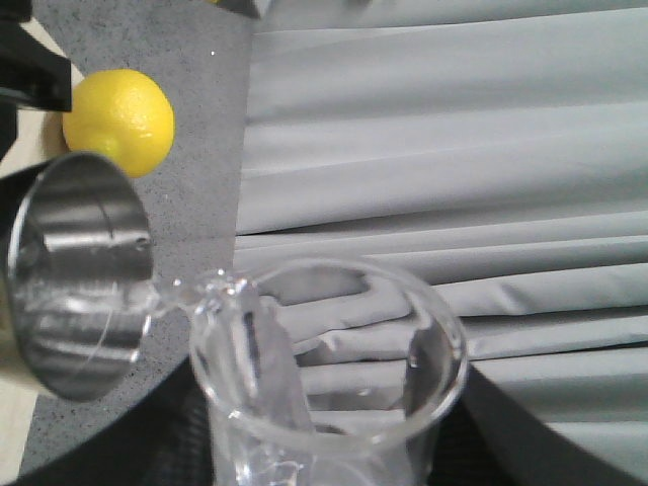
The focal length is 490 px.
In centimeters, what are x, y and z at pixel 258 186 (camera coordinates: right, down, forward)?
(-9.9, -6.5, 71.4)

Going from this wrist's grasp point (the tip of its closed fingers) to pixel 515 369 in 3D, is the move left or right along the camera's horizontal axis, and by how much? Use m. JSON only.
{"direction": "right", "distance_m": 0.200}

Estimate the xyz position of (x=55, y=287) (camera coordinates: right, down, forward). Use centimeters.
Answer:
(-5.3, 1.1, 9.8)

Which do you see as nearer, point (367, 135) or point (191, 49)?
point (191, 49)

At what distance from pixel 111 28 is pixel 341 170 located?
354mm

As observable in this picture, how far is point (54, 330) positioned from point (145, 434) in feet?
0.117

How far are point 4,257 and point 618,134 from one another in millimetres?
721

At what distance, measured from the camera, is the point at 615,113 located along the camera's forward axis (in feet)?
2.343

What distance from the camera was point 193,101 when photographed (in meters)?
0.575

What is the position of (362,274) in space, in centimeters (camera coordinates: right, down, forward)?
(0.9, 1.1, 12.8)

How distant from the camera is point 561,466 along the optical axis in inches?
2.57

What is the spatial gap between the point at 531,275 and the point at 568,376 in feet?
0.375

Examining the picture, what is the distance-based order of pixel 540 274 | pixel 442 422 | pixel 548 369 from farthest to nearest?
pixel 540 274, pixel 548 369, pixel 442 422

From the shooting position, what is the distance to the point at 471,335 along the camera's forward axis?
0.569m

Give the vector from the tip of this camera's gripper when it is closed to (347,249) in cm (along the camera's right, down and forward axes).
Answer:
(2.5, -0.9, 51.9)

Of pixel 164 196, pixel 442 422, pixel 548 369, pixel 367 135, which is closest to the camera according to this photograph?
pixel 442 422

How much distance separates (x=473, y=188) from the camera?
0.656m

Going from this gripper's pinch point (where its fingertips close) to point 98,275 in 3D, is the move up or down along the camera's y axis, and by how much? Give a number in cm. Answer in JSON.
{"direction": "up", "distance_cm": 2.2}

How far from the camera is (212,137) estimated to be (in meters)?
0.622

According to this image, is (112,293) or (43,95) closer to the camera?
(112,293)

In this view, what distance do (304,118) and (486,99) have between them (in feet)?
0.911

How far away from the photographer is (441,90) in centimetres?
74.7

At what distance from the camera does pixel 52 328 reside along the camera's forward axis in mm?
95

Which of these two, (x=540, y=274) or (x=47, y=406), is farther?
(x=540, y=274)

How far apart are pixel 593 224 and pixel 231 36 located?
0.549m

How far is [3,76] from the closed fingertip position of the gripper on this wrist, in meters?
0.125

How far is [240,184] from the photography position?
2.350 feet
